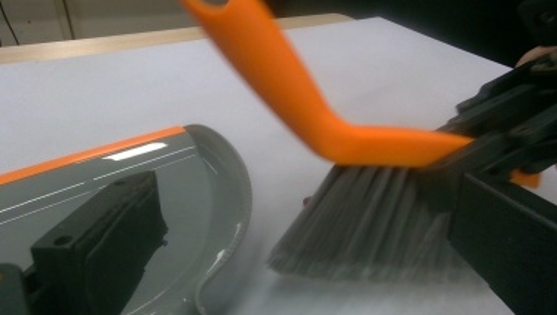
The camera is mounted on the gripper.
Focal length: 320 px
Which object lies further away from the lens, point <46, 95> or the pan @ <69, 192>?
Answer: point <46, 95>
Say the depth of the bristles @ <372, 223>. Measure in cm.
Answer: ~15.2 centimeters
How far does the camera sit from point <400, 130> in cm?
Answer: ~14.3 centimeters
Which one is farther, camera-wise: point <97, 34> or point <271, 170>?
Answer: point <97, 34>
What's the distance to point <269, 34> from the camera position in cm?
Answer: ~11.8 centimeters
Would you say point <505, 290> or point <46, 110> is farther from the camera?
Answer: point <46, 110>
